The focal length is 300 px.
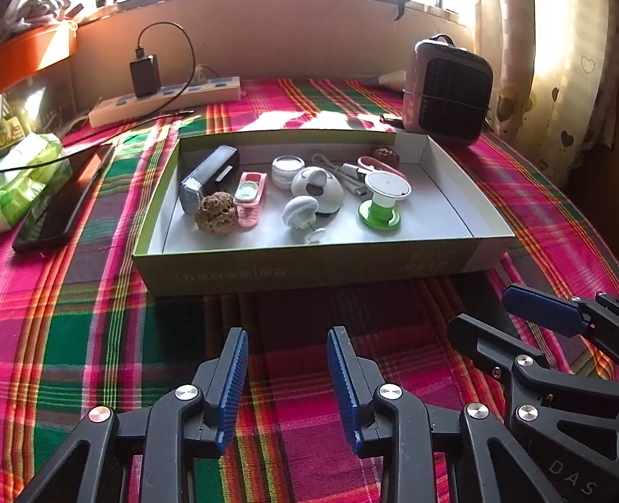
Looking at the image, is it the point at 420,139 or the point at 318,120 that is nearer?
the point at 420,139

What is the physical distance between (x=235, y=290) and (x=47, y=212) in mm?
212

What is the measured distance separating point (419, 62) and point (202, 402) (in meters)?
0.370

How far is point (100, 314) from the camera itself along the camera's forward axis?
14.5cm

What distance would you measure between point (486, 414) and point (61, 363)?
0.204m

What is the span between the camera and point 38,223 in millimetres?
181

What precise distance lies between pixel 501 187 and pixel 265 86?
414mm

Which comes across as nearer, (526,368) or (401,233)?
(526,368)

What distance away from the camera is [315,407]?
0.126 meters

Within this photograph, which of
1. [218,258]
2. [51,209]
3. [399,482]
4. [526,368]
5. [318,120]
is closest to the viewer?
[399,482]

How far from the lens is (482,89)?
0.281m

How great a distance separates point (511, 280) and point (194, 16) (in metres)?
0.634

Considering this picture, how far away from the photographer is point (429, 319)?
165mm

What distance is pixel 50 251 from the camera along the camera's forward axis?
174mm

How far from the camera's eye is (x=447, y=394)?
132mm

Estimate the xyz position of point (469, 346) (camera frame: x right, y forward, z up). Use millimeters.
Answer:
(74, 116, -43)

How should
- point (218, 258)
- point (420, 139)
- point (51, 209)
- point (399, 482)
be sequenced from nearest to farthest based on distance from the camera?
point (399, 482) → point (218, 258) → point (51, 209) → point (420, 139)

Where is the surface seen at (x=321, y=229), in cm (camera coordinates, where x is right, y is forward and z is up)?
(0.8, 20.6, 1.5)

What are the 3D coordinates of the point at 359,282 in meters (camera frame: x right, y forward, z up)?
(0.030, 0.172, -0.018)

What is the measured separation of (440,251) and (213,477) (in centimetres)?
17.0

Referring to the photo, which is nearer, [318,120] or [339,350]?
[339,350]

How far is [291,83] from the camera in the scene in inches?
19.26

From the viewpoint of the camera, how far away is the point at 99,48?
36.7cm
